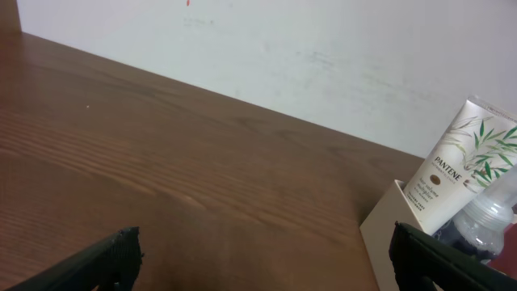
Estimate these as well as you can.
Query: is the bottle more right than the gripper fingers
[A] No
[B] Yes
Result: [B] Yes
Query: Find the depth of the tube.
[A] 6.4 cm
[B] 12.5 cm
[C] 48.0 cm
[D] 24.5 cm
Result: [D] 24.5 cm
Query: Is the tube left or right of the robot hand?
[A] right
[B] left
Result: [A] right
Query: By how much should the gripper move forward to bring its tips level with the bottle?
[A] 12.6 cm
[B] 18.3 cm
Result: [A] 12.6 cm
